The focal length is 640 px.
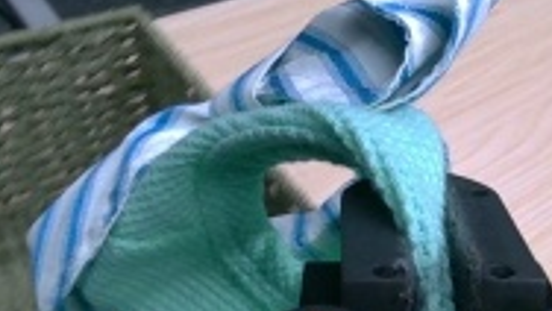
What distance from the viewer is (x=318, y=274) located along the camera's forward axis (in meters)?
0.09

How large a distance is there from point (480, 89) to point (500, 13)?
0.13 metres

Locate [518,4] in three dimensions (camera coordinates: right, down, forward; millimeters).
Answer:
(239, -150, 610)

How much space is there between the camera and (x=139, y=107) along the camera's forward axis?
37.2 cm

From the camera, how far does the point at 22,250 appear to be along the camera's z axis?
360mm

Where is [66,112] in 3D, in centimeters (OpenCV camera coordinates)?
(-10.8, -2.2, 35.2)

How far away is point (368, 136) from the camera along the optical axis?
0.10 meters

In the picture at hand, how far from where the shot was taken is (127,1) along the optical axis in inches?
65.24

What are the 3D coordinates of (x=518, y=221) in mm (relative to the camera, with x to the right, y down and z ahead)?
(166, 45, 418)

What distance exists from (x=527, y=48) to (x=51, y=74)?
0.41 m

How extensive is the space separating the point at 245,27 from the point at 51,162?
0.21m

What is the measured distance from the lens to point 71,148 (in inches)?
14.49

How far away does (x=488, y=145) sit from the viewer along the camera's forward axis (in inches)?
18.38

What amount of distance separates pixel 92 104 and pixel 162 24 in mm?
179

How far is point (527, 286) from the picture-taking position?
0.241 ft

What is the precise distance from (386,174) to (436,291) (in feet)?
0.06

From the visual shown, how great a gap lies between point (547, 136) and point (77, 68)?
1.134 ft

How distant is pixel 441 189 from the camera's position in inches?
3.94
